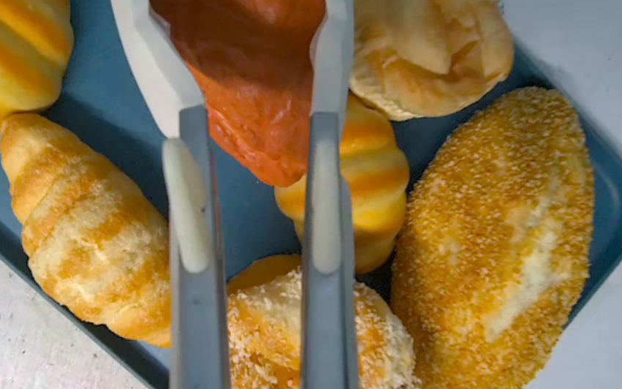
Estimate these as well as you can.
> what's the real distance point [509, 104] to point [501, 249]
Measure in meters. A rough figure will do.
0.08 m
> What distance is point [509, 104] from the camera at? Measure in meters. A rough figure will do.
0.28 m
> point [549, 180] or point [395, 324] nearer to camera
point [395, 324]
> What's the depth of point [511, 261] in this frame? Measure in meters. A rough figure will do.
0.24 m
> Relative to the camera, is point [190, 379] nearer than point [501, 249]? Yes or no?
yes
